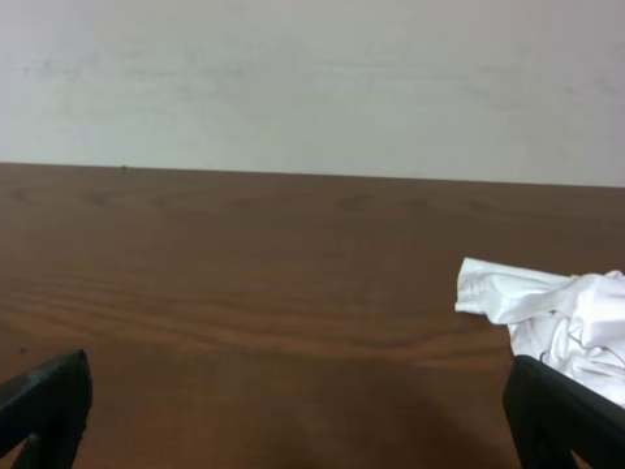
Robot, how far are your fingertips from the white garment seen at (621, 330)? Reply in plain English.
Straight-line range from the fingertips to the white garment: 31.0 cm.
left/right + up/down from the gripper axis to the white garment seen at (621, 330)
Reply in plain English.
To center the white garment seen at (621, 330) on the tool axis, the gripper moves 23.0 cm right and 11.6 cm down.
